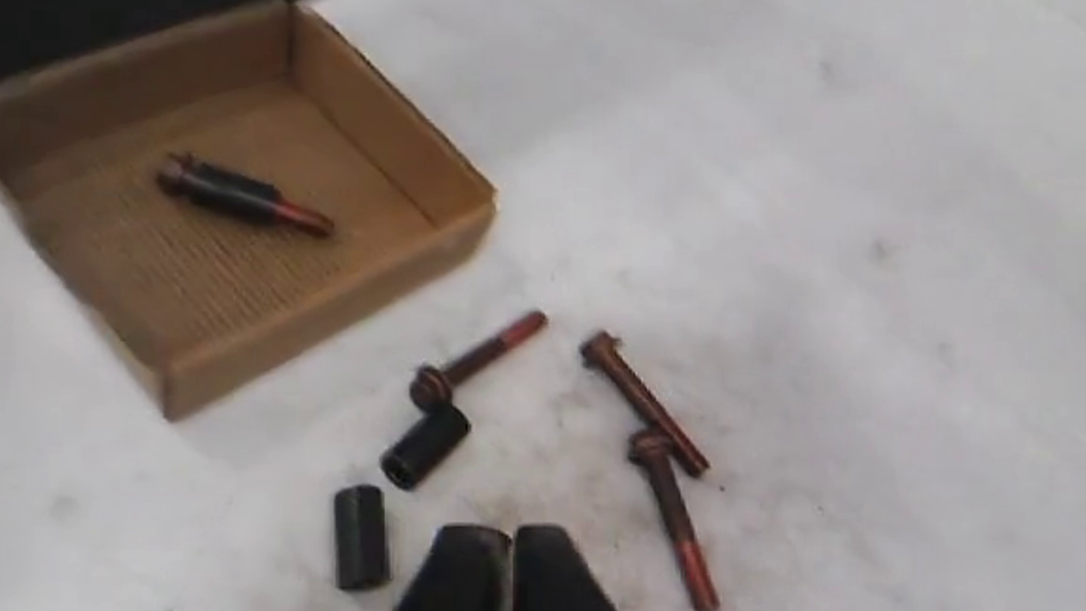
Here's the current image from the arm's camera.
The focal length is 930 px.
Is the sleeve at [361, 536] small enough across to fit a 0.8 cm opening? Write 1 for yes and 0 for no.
0
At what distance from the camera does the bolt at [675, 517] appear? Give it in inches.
14.1
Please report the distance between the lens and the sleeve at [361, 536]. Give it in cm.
32.0
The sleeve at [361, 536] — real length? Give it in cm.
3.6
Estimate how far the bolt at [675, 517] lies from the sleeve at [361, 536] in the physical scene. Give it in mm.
123
